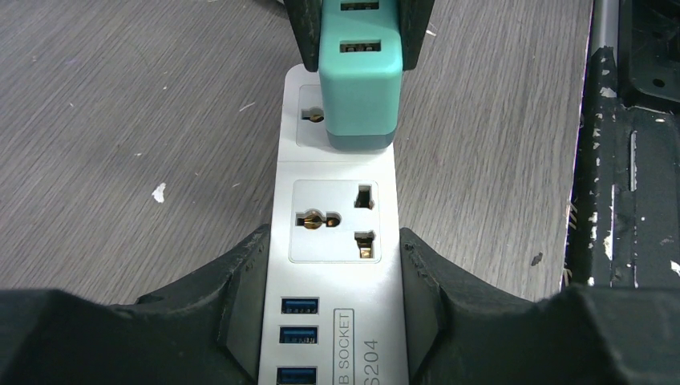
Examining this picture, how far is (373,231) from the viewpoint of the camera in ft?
0.423

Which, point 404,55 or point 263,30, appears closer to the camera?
point 404,55

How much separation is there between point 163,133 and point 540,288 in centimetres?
20.0

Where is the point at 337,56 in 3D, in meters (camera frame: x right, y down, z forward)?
(0.000, -0.042, 0.104)

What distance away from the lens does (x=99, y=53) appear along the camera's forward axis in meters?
0.208

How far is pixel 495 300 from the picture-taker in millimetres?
71

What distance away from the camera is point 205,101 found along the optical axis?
194 millimetres

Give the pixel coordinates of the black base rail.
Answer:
(621, 160)

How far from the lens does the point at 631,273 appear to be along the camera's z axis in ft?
0.508

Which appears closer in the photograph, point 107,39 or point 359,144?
point 359,144

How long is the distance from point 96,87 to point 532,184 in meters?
0.245

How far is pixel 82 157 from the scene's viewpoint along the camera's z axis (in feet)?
0.582

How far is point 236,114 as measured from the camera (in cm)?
19.0

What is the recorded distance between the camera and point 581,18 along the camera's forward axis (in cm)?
22.8

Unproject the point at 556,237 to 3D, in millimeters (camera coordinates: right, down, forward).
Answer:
(103, 20, 162)

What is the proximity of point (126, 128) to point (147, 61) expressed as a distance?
4.9cm

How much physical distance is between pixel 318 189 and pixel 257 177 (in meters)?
0.051

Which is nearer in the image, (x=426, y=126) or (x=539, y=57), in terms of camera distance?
(x=426, y=126)
